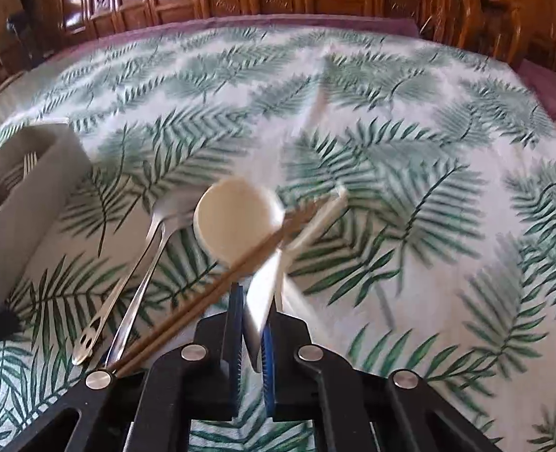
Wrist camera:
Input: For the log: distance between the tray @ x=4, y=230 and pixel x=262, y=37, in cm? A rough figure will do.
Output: 49 cm
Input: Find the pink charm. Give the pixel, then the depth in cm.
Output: No pink charm in view
